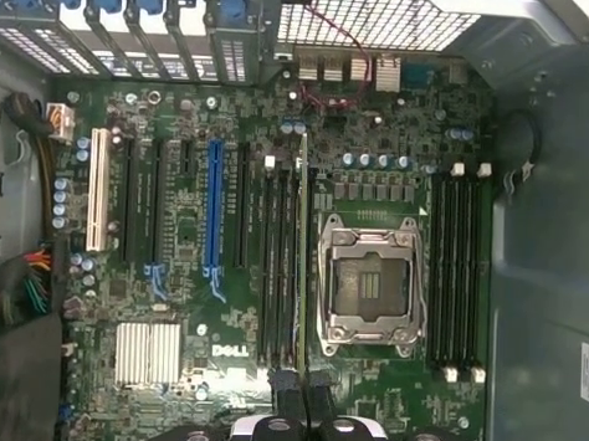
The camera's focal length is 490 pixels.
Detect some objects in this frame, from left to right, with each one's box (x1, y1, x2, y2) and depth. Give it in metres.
- white expansion slot: [86, 128, 112, 252], 0.339 m
- black memory slot: [119, 139, 139, 263], 0.349 m
- black memory slot: [145, 140, 168, 263], 0.353 m
- blue expansion slot: [203, 139, 226, 302], 0.343 m
- black memory slot: [234, 143, 251, 268], 0.355 m
- black memory slot: [257, 173, 275, 365], 0.357 m
- black memory slot: [270, 170, 290, 366], 0.356 m
- black memory slot: [280, 175, 301, 366], 0.357 m
- black memory slot: [299, 168, 322, 363], 0.357 m
- silver CPU socket: [317, 214, 425, 358], 0.358 m
- black memory slot: [426, 175, 444, 365], 0.361 m
- black memory slot: [440, 178, 456, 364], 0.361 m
- black memory slot: [451, 178, 472, 365], 0.362 m
- black memory slot: [466, 180, 491, 364], 0.363 m

